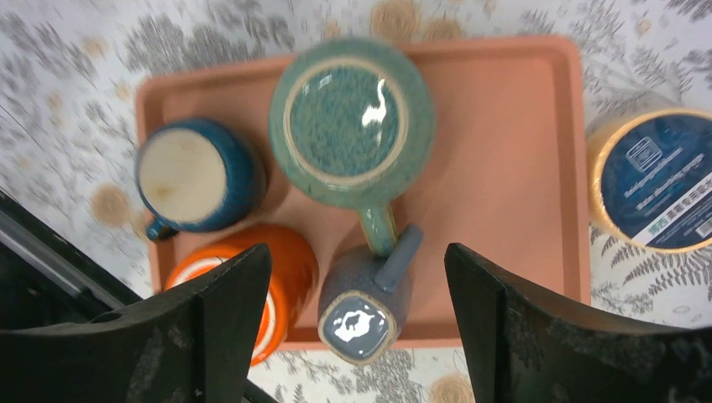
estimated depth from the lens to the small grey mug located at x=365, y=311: 212 millimeters
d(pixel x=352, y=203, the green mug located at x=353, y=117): 50 millimeters
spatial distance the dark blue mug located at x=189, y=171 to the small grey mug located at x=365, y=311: 147 millimeters
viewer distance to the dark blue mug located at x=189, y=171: 240 millimeters
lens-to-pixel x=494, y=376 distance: 97 millimeters
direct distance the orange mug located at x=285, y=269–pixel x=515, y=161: 190 millimeters
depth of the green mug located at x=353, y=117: 206 millimeters
